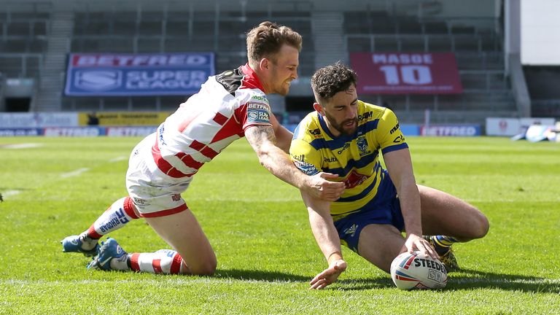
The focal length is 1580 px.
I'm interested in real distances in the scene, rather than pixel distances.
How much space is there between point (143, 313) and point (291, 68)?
8.55ft

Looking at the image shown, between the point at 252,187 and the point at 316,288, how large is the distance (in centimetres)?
1767

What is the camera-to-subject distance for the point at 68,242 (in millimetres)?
12930

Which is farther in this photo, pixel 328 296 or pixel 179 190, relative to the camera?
pixel 179 190

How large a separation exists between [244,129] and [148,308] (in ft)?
5.79

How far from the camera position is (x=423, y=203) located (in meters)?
11.8

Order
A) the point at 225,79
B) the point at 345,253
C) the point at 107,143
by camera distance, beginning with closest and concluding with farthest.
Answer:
the point at 225,79 < the point at 345,253 < the point at 107,143

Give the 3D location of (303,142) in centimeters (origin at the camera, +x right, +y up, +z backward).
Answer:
(17, 10, -1101)

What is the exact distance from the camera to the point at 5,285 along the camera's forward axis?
10828 millimetres

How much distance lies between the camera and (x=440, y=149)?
56.7 metres

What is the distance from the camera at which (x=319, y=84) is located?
10367mm

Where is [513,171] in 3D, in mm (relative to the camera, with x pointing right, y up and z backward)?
(5211, -317, -35156)

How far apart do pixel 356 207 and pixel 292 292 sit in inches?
72.0

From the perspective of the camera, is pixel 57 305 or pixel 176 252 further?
pixel 176 252

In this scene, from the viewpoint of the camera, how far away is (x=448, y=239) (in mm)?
12156

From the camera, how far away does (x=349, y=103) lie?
1035 cm

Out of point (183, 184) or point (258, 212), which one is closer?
point (183, 184)

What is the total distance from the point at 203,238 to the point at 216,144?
3.87 feet

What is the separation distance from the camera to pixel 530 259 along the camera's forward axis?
42.8ft

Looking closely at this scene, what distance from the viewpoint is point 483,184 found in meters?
29.0

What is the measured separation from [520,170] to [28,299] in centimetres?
2665

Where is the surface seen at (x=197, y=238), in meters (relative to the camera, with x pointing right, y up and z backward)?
(-0.63, -0.62, -12.07)

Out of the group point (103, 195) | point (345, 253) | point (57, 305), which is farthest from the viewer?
point (103, 195)
